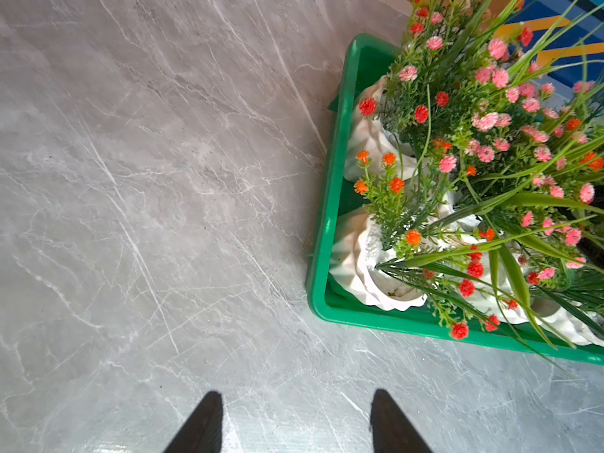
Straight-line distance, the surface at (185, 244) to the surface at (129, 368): 10.6 cm.
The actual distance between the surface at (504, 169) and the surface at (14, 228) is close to 36.7 cm.
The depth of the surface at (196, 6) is 30.8 cm.
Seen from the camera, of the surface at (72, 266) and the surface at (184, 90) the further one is the surface at (184, 90).
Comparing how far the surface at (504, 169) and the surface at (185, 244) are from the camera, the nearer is the surface at (504, 169).
